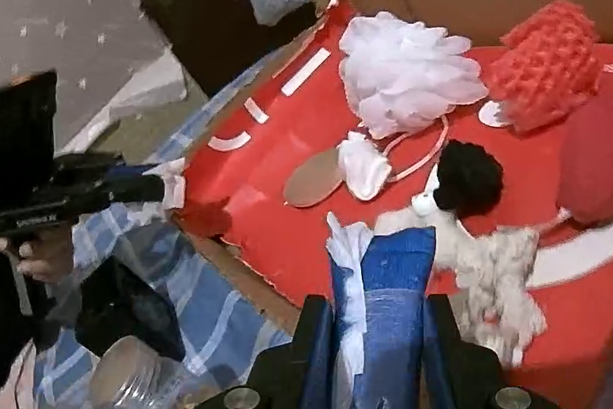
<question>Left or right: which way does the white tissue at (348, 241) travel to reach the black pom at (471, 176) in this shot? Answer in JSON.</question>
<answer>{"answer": "right"}</answer>
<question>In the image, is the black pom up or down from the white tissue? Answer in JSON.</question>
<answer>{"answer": "up"}</answer>
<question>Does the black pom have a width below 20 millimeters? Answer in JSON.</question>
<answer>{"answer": false}</answer>
